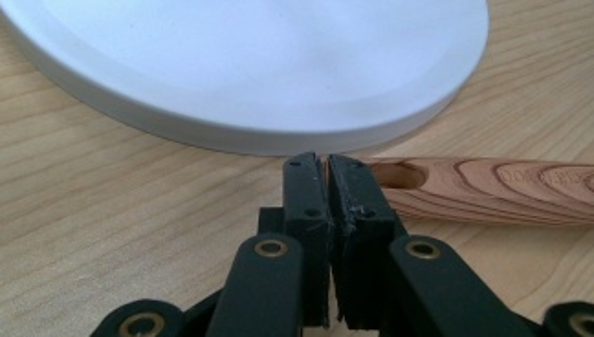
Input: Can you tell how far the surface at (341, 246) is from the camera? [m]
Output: approximately 0.077 metres
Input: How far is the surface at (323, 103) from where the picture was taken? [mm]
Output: approximately 129 millimetres
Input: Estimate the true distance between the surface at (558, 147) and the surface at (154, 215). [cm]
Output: approximately 15.2 centimetres
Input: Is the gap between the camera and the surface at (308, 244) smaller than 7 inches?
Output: yes
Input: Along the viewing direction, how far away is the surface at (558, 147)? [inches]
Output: approximately 6.2 inches
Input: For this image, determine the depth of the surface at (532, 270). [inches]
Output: approximately 4.9 inches
